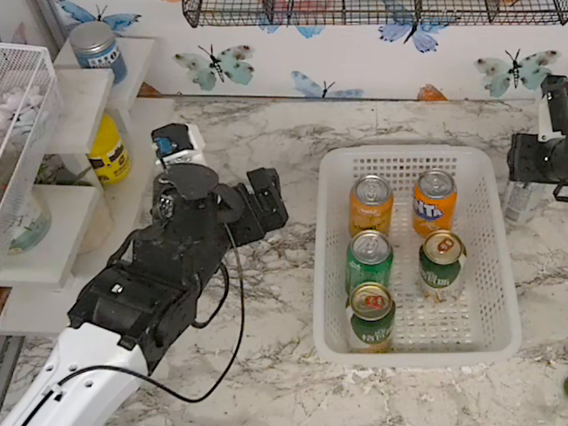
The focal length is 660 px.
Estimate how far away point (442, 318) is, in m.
0.952
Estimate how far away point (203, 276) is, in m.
0.601
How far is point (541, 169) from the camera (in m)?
0.869
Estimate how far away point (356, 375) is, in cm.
90.1
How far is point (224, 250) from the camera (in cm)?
65.7
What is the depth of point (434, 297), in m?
0.939
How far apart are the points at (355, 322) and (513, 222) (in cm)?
33.8
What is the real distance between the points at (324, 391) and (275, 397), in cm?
6.7
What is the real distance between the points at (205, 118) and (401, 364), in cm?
57.8
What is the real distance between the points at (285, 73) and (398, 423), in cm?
65.5
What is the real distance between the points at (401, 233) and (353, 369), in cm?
23.8
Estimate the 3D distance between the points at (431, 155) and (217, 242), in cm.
46.2
